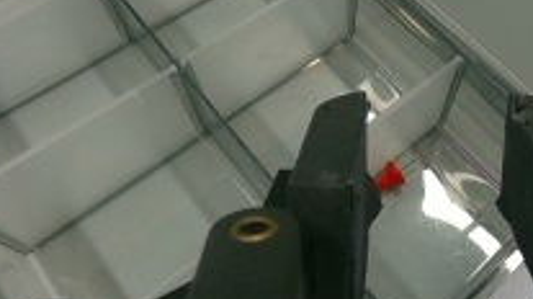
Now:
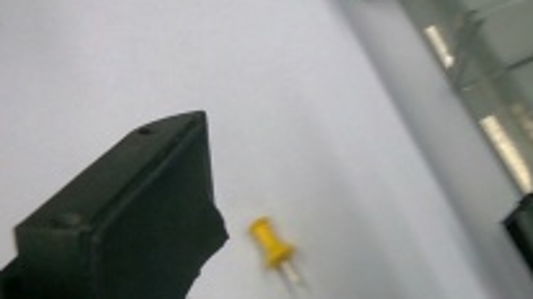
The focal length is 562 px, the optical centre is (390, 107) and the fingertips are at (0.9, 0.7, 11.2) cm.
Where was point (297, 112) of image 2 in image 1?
out of view
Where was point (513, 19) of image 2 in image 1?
[27, 180]
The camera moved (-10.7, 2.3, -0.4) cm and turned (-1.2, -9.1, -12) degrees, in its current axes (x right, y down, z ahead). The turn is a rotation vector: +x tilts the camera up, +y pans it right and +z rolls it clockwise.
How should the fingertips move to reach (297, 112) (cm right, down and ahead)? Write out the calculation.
In image 1: out of view, so can't triangulate
Depth by eye: about 18.1 cm
Right of the camera = (x - centre x) * depth / focal length = (297 - 390) * 18.1 / 562 = -3.0 cm
Down from the camera = (y - centre y) * depth / focal length = (112 - 107) * 18.1 / 562 = 0.2 cm
From the fingertips = (right, down, depth) - fingertips = (-3.0, 0.2, 18.1) - (0.9, 0.7, 11.2) = (-3.9, -0.5, 6.9) cm
Would closing now pinch that exact spot? no
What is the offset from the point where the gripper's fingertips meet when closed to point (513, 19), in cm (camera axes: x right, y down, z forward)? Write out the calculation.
In image 1: (27, 180)
Lens distortion: small
Corrected for the turn = (27, 180) rotated by (1.2, 9.1, 12) degrees = (137, 101)
Parallax in x = 137 - 513 = -376 px
Pixels from centre = 137 - 390 = -253 px
Depth = (focal length * move right - pixels from centre * move ahead) / parallax = (562 * (-10.7) - (-253) * (-0.4)) / (-376) = (-6013.4 - 101.2) / (-376) = -6114.6 / (-376) = 16.3 cm
Right of the camera = (x - centre x) * depth / focal length = (513 - 390) * 16.3 / 562 = 3.6 cm
Down from the camera = (y - centre y) * depth / focal length = (19 - 107) * 16.3 / 562 = -2.6 cm
From the fingertips = (right, down, depth) - fingertips = (3.6, -2.6, 16.3) - (0.9, 0.7, 11.2) = (2.7, -3.3, 5.1) cm
Would closing now pinch that exact spot? no
